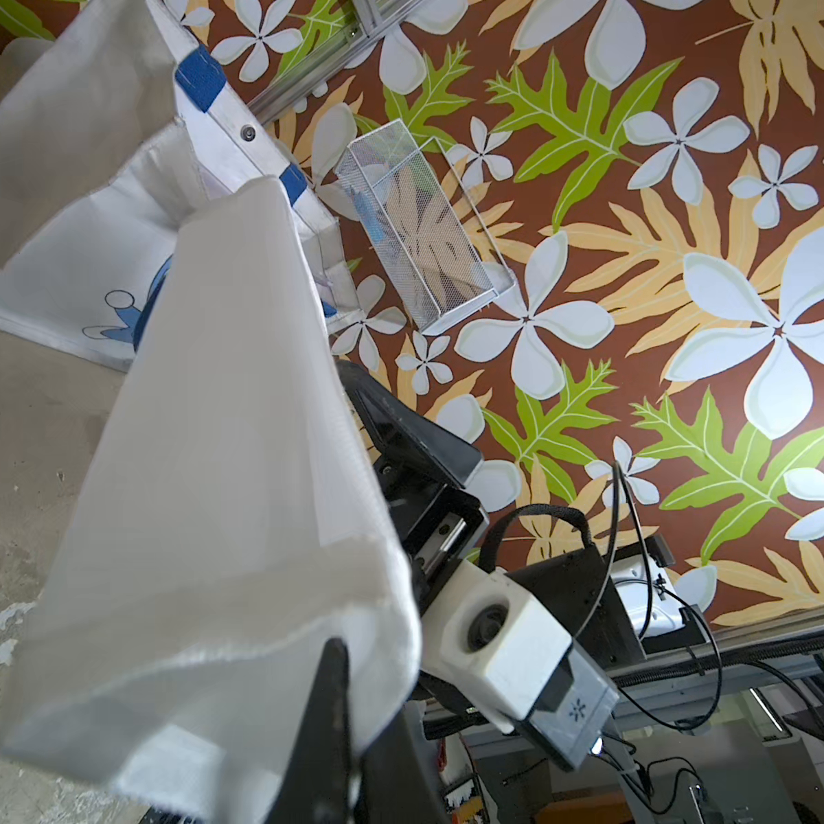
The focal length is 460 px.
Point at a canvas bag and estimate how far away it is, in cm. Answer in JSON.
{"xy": [36, 235], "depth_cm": 33.0}
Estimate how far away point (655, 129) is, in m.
0.64
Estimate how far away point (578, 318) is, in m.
0.69
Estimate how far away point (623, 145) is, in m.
0.65
